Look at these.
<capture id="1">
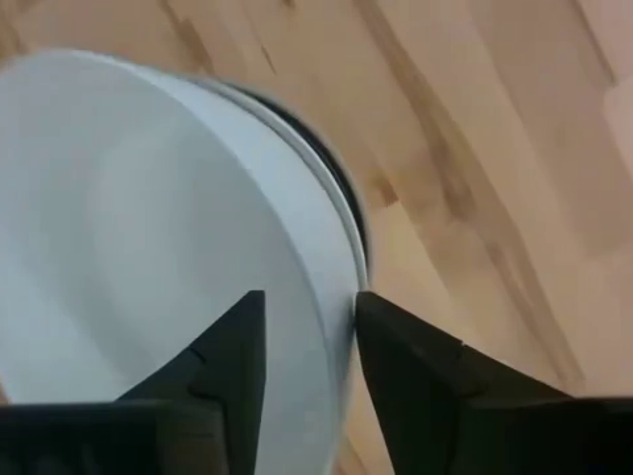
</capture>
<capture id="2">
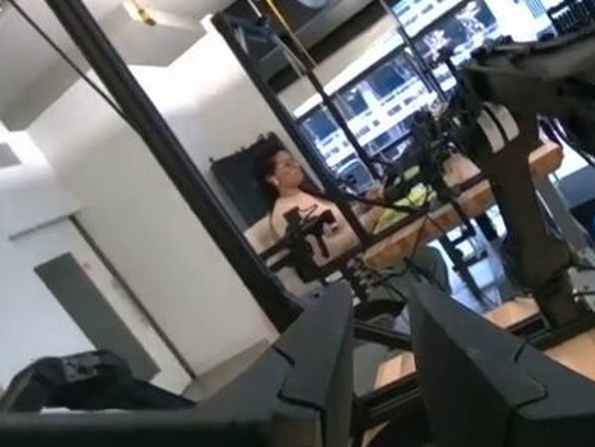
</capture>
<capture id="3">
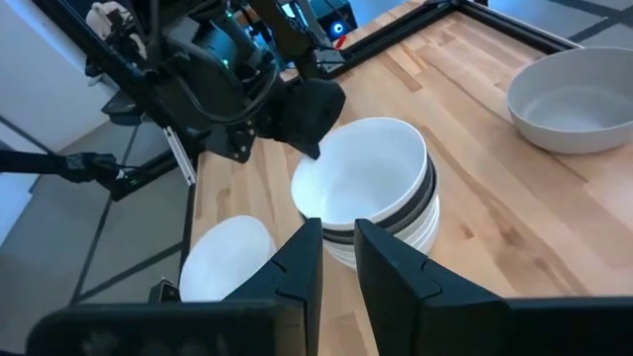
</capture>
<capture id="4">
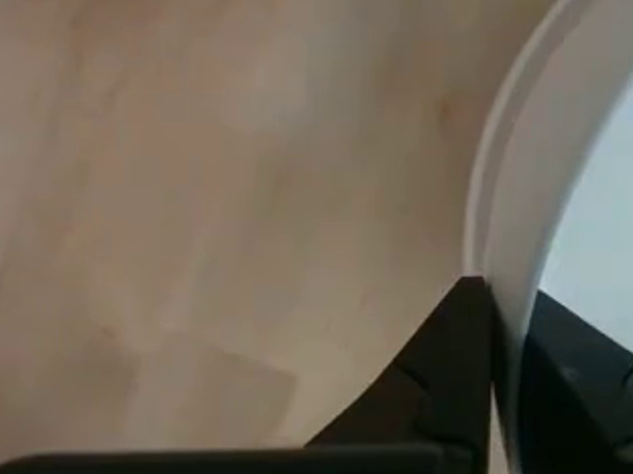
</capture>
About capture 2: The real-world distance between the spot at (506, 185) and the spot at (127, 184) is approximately 434.1cm.
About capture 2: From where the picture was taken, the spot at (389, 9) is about 438.5cm away.
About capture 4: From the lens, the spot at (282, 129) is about 18.7cm away.
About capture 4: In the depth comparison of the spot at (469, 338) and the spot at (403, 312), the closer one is the spot at (469, 338).
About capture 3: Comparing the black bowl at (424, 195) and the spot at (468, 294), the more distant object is the black bowl at (424, 195).
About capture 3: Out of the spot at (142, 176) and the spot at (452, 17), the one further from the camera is the spot at (142, 176).
